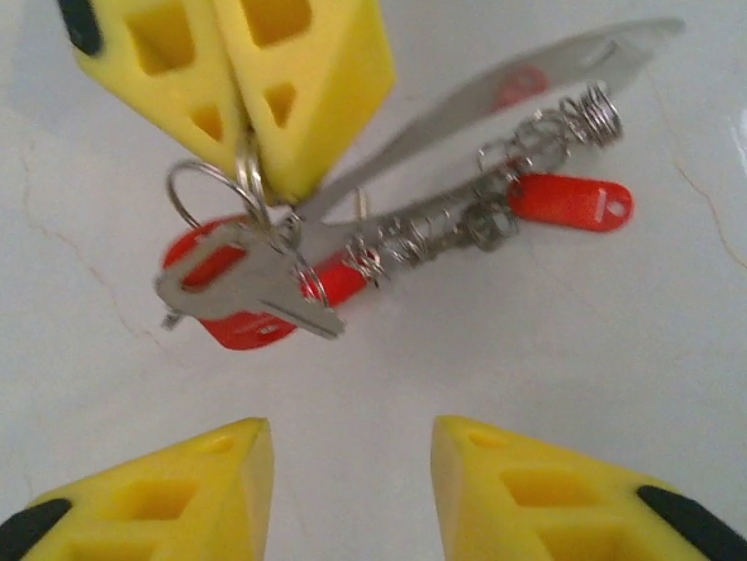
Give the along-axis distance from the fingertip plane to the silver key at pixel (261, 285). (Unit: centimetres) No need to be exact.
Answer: 2 cm
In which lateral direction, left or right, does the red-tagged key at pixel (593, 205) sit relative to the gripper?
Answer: Right
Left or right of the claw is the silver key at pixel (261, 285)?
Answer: Left
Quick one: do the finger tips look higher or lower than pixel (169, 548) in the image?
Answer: Higher
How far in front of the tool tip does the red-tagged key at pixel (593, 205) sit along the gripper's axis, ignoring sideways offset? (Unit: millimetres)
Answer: 121 mm
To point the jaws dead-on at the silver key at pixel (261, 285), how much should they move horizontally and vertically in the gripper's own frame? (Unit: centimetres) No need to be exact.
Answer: Left: 2 cm; up: 2 cm
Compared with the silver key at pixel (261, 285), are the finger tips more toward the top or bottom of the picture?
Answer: Bottom
